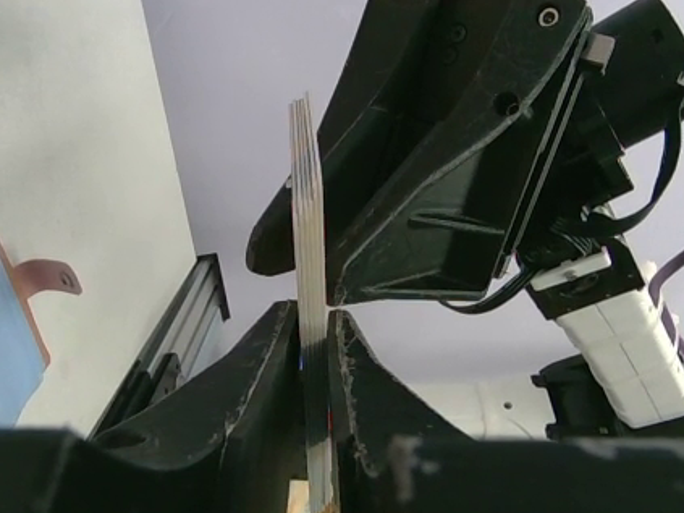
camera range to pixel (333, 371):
10.2 centimeters
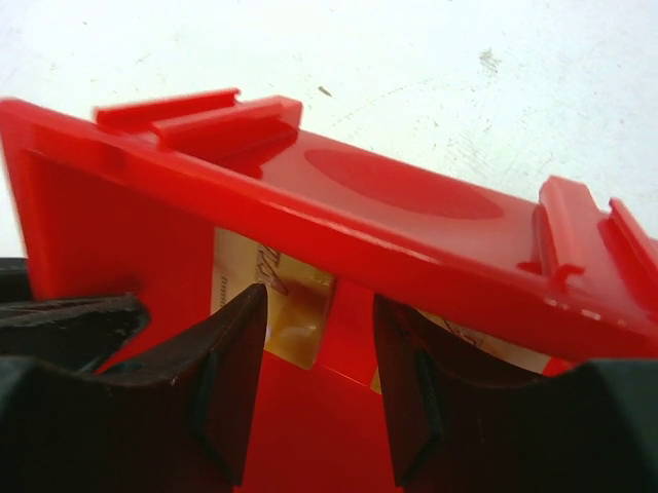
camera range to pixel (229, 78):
32.6 centimeters
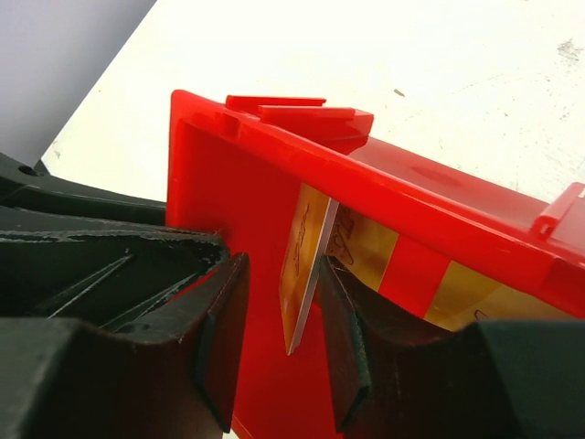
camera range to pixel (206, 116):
11.8 centimeters
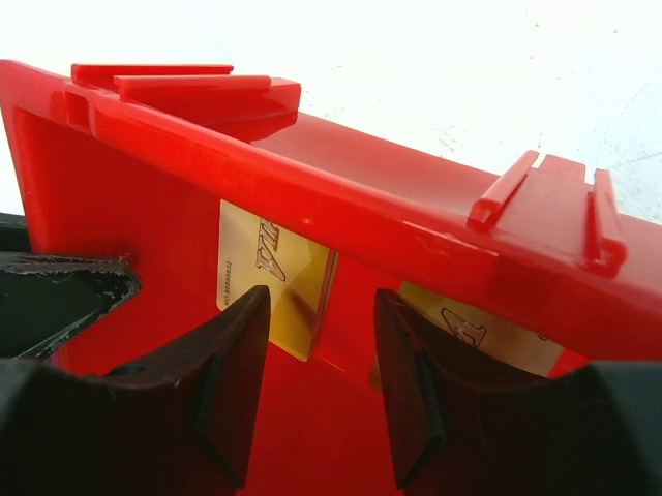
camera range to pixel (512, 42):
22.2 centimeters
